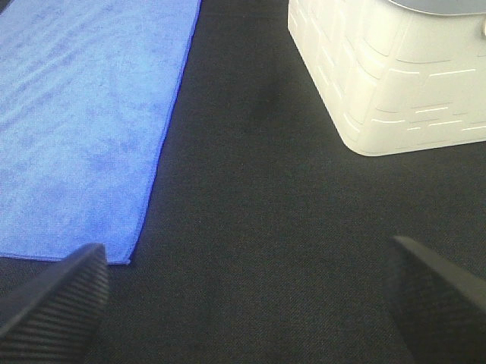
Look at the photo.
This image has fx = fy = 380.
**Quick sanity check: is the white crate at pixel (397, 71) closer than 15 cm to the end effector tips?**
No

